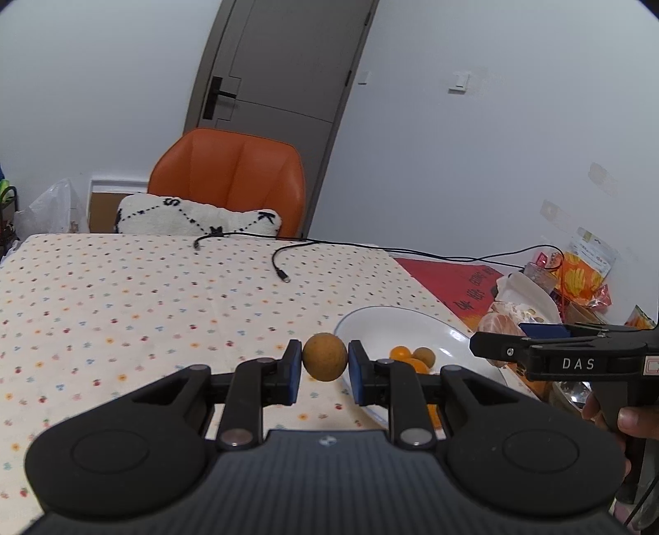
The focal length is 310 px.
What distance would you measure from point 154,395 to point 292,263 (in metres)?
0.419

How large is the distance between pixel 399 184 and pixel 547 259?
729mm

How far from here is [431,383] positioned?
9.7cm

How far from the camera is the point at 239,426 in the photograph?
6.5cm

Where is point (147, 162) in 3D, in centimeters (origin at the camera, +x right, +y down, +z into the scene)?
(-92.9, -58.0, 130.7)

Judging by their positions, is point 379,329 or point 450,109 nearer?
point 379,329

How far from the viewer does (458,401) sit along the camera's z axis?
7.4 cm

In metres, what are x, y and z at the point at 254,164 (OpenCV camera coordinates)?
(-0.217, -0.326, 0.845)

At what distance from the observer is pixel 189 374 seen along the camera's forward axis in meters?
0.091

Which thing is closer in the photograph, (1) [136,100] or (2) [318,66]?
(1) [136,100]

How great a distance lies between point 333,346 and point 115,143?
5.376 ft

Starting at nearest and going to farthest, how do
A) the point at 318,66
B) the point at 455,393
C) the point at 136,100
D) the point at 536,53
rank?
the point at 455,393, the point at 536,53, the point at 136,100, the point at 318,66

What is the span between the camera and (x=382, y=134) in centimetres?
135.3

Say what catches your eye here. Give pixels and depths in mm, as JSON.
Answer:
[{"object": "round brown fruit", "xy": [325, 356], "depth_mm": 143}]

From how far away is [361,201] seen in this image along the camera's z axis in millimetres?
1493

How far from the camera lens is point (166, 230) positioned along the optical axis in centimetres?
69.9

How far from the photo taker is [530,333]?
232 millimetres

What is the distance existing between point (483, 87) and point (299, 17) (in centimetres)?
107.3
